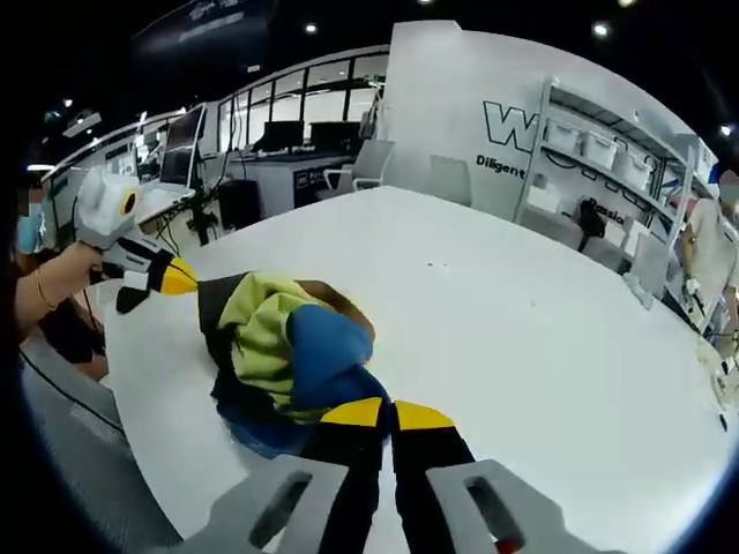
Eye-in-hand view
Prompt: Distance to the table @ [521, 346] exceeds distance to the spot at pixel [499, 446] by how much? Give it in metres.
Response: 0.126

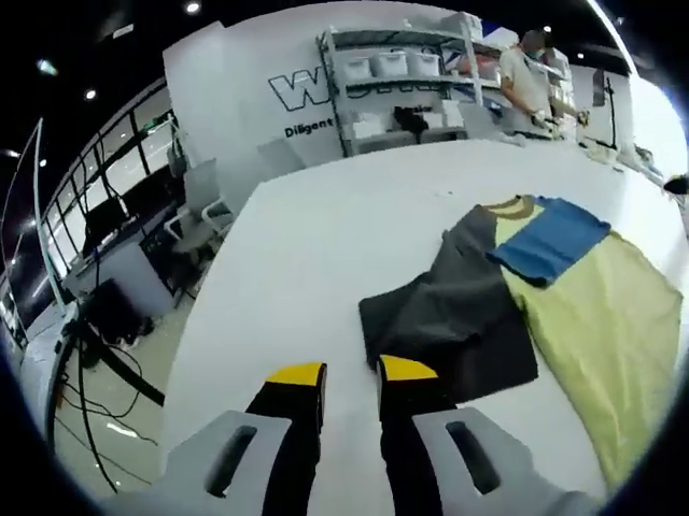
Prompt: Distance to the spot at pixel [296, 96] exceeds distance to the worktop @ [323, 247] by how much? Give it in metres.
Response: 1.584

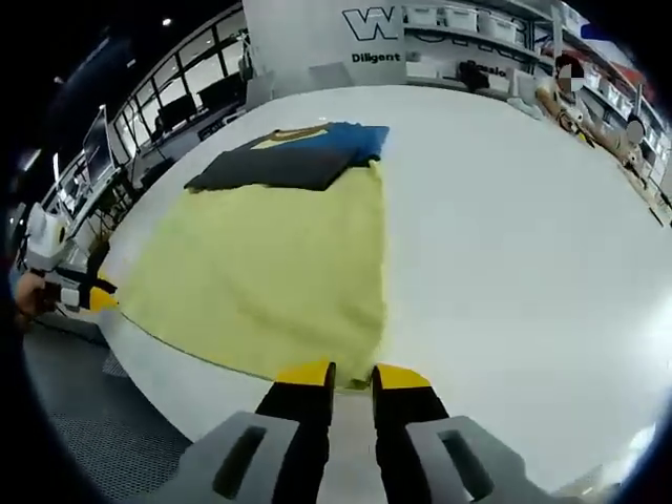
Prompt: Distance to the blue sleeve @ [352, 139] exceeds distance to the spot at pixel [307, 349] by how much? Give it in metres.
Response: 0.180

